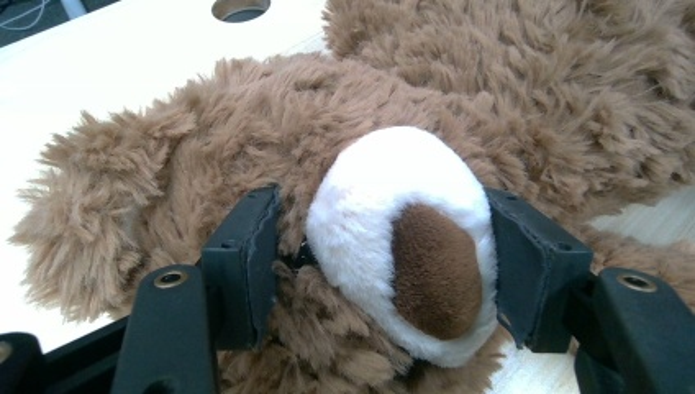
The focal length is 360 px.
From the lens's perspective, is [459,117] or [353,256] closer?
[353,256]

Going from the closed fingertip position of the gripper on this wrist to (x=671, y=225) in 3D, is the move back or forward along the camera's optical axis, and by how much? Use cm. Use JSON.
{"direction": "forward", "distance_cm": 6.4}

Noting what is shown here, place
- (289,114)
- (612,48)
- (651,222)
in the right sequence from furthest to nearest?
(651,222), (612,48), (289,114)

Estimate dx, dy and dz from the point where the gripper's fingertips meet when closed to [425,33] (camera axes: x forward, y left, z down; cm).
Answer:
(0.0, -1.5, -6.0)

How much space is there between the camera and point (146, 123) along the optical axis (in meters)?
0.09

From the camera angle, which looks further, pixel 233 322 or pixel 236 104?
pixel 236 104

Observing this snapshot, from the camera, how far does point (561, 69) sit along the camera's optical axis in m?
0.11

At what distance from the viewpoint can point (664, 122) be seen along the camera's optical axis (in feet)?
0.35

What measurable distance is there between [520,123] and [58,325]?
20.8 centimetres

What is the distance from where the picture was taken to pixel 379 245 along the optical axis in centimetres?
6.9

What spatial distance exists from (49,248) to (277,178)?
0.05 m

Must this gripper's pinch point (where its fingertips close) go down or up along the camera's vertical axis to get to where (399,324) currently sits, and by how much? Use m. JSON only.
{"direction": "down", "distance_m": 0.018}

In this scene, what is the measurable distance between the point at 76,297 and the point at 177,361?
0.05 m

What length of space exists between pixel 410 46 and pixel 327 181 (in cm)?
6.3

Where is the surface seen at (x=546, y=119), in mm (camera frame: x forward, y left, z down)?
(104, -58, -23)

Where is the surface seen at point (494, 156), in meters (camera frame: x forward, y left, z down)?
(0.098, -0.040, -0.011)

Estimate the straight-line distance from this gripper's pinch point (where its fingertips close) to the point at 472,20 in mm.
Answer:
72

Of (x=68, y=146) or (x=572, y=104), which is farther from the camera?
(x=572, y=104)

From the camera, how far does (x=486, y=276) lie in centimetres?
7.4

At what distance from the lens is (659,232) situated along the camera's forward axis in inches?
6.92

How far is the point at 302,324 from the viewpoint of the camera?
0.256 feet

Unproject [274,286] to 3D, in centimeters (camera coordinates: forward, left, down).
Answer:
(8.0, 1.7, 2.0)

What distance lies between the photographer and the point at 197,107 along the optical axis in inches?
3.57

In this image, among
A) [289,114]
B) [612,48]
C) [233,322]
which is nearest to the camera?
[233,322]

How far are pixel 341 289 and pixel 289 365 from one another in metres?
0.02

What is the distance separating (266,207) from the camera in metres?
0.08

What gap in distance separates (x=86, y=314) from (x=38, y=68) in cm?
28.0
